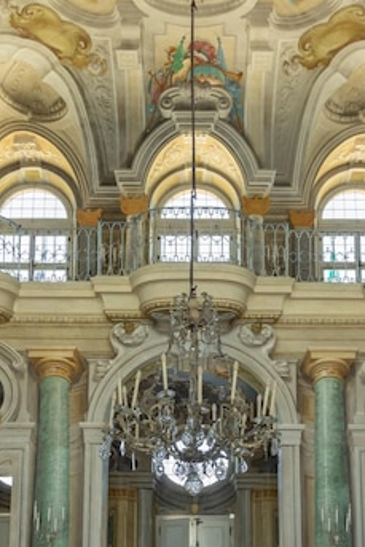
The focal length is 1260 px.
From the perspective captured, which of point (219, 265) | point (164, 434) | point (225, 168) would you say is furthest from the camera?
point (225, 168)

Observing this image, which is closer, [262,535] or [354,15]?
[354,15]

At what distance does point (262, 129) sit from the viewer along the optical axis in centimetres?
1742

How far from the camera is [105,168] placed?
17.6 metres

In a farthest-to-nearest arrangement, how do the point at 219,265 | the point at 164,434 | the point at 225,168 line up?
the point at 225,168 → the point at 219,265 → the point at 164,434

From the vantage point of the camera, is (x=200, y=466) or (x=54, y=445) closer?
(x=200, y=466)

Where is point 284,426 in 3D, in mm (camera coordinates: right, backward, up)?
(1264, -15779, -1891)

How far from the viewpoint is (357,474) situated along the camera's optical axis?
15.6 metres

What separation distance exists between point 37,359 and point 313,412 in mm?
3511

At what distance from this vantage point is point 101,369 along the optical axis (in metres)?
16.0

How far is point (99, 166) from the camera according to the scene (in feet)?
57.7

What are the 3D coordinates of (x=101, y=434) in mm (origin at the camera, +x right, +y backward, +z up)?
(-1003, -15734, -1982)

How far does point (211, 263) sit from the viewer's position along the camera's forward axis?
1542cm

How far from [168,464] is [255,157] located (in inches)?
209

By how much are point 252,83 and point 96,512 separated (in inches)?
240

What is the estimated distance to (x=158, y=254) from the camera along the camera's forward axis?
16832 mm

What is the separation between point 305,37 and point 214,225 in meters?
3.04

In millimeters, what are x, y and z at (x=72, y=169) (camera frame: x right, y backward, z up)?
(-1563, -17873, 1470)

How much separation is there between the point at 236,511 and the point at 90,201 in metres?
6.23

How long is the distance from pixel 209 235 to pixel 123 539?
19.7 ft

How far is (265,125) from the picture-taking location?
17.4 m

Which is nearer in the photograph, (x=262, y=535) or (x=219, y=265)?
(x=219, y=265)

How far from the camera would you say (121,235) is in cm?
1715
